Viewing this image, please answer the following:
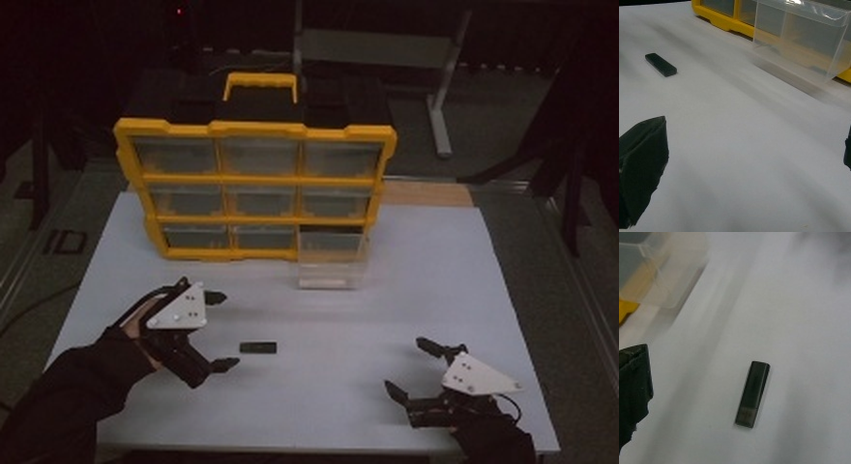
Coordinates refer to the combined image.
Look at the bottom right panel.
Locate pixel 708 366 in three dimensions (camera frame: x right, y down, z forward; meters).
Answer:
(-0.027, 0.019, 0.239)

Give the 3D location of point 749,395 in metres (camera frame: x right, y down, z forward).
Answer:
(0.013, 0.043, 0.207)

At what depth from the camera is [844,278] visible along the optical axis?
10.93 inches

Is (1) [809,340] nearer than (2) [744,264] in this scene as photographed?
Yes

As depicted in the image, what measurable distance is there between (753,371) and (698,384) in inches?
2.17

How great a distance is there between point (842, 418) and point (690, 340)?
17.0 centimetres

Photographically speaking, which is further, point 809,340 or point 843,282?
point 843,282

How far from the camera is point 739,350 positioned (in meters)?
0.244

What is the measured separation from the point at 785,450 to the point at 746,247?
0.924ft

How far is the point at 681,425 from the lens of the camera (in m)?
0.209

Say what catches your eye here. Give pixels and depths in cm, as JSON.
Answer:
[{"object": "small flat black stick", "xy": [751, 393], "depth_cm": 20.8}]

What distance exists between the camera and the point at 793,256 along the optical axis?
31.4cm

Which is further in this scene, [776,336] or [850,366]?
[776,336]

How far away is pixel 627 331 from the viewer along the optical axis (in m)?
0.283

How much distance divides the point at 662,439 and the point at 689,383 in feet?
0.182

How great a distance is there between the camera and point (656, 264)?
0.208 m

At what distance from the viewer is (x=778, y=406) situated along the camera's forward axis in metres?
0.205

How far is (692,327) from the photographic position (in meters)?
0.270
